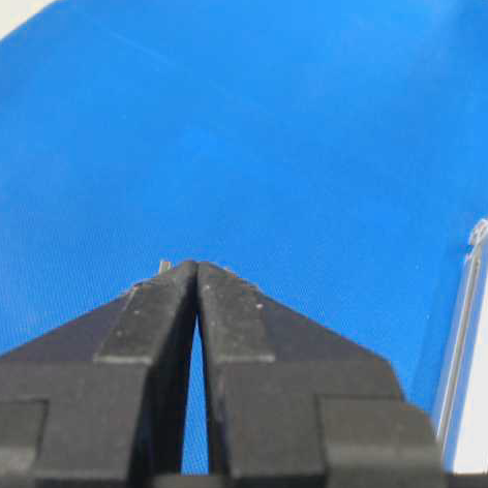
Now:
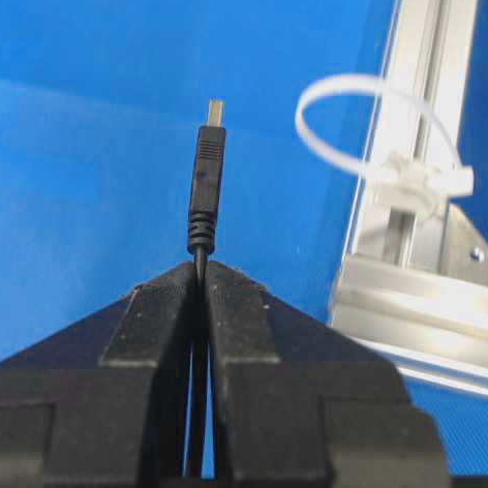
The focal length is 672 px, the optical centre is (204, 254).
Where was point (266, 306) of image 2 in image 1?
on the gripper
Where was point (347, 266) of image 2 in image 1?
out of view
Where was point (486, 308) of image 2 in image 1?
out of view
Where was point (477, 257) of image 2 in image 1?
out of view
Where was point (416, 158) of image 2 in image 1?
out of view
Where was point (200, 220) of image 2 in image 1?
out of view
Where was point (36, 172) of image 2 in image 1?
out of view
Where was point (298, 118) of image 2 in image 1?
out of view
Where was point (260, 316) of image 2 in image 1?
on the gripper
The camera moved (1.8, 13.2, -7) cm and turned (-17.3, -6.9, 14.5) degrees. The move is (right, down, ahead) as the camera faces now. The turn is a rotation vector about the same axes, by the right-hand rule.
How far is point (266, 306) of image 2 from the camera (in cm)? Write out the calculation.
Same point in image 1: it moves with the camera, so can't triangulate
Depth ≈ 11.1 cm
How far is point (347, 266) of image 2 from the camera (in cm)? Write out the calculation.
Same point in image 1: out of view, so can't triangulate
Depth ≈ 21.9 cm
